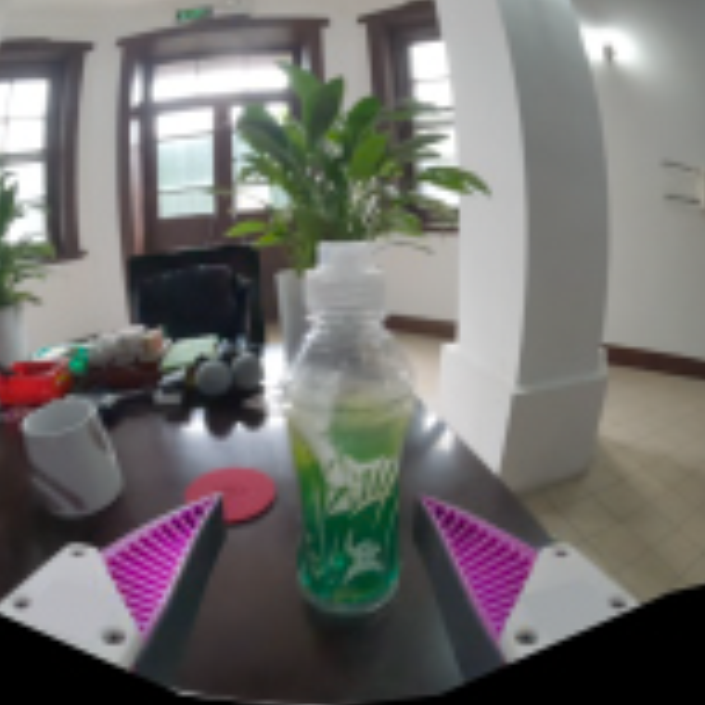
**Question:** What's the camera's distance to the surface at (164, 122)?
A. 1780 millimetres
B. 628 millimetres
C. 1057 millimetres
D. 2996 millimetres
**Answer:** D

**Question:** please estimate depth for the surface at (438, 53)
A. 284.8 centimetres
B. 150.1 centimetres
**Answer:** A

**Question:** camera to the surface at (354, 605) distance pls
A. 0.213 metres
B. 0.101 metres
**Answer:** A

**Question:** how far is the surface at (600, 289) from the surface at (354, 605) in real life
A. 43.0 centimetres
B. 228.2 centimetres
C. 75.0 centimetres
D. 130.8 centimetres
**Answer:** D

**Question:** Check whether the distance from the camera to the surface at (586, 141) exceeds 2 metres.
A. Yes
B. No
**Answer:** B

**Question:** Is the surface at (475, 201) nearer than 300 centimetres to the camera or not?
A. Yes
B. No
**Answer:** A

